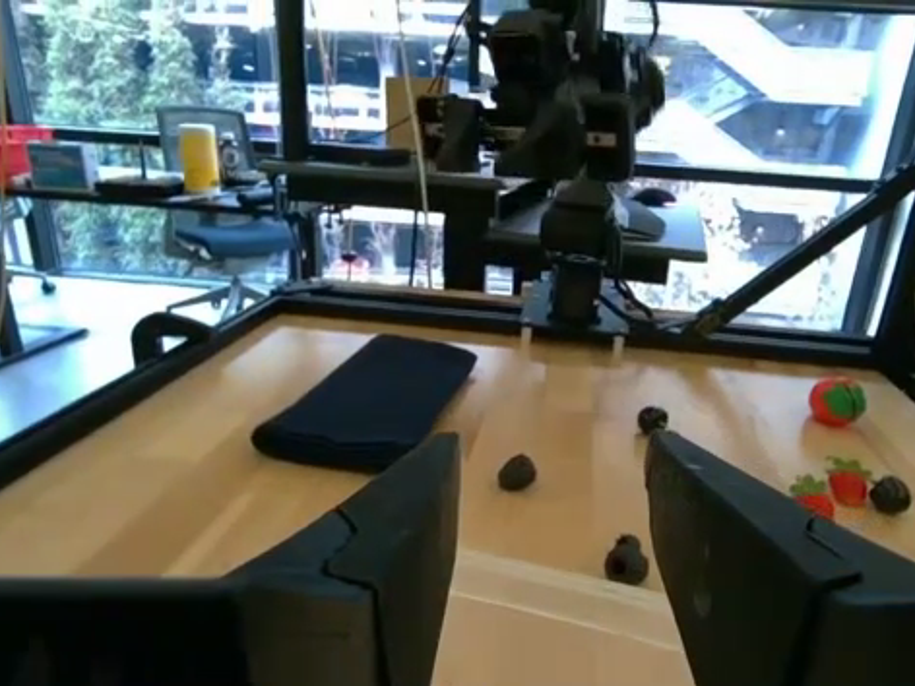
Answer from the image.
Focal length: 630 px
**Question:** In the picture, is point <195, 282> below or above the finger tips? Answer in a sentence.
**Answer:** In the picture, point <195, 282> is above the finger tips.

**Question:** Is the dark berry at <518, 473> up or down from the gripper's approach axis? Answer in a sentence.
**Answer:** In the end effector's frame, the vertical direction toward the dark berry at <518, 473> is down.

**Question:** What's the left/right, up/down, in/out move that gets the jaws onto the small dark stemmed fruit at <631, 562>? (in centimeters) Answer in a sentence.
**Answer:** The TCP reaches the small dark stemmed fruit at <631, 562> after a tool-frame translation of 6.5cm to the right, 18.0cm down and 20.2cm forward.

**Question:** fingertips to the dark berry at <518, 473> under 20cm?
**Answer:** No.

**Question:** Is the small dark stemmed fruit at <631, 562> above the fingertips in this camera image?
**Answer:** No.

